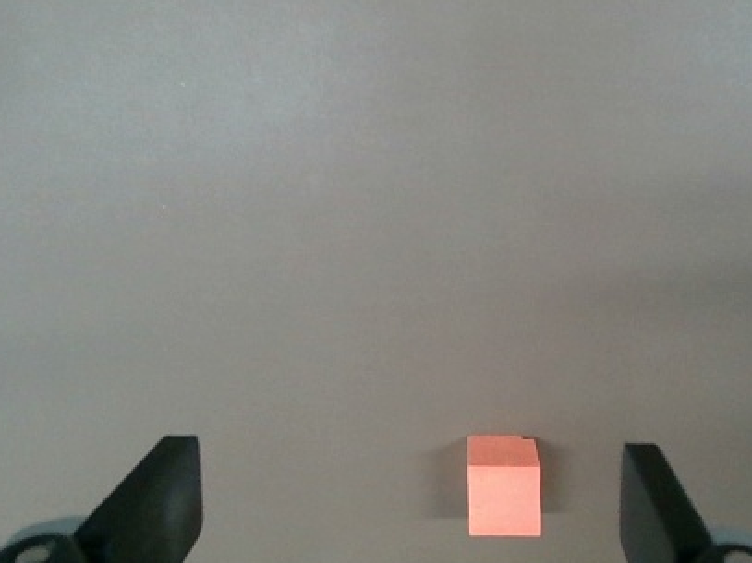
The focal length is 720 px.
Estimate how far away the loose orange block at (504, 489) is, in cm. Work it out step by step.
True span ≈ 8.3 cm
Edge pixels: (504, 434), (504, 536)
Span in the image = 536 − 434 = 102 px
Depth = focal length × true span ÷ span in the image = 720 × 8.3 ÷ 102 = 58.6 cm
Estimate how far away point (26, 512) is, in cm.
65.9
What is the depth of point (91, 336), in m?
0.64
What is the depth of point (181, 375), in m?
0.64
